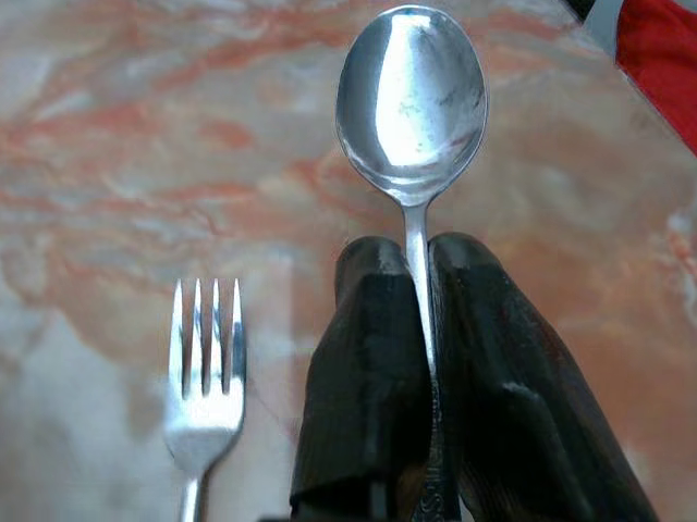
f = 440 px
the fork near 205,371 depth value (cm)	13.8
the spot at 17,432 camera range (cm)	12.5
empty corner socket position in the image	not visible
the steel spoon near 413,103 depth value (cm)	11.9
